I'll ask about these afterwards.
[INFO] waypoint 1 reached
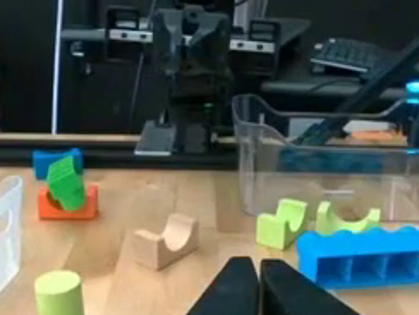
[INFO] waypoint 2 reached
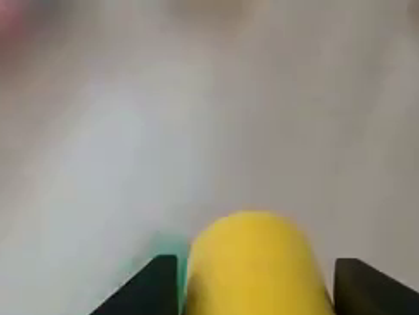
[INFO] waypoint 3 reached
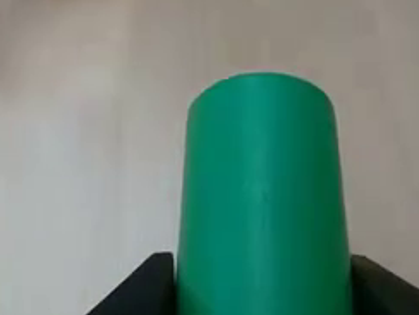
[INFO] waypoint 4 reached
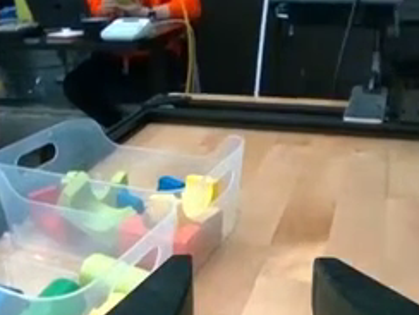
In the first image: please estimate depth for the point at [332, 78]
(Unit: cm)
108.2cm
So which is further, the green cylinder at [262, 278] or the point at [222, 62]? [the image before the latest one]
The point at [222, 62]
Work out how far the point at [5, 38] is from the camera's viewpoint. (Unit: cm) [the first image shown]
228.1cm
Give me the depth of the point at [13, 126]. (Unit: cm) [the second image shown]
25.1cm
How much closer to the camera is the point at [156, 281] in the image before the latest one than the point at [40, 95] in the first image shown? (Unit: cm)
224.6cm
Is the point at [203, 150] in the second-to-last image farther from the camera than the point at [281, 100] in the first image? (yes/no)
No
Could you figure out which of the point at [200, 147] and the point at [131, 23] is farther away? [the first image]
The point at [200, 147]
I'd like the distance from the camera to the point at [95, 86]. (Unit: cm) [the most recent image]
277.5cm
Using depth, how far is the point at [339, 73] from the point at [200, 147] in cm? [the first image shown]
43.7cm
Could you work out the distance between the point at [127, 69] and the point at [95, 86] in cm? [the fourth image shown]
19.2cm
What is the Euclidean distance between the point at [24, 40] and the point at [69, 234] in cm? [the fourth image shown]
208.6cm
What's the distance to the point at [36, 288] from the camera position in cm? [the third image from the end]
22.1cm
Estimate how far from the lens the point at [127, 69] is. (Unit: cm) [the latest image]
272.9cm
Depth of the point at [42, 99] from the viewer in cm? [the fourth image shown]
353.6cm
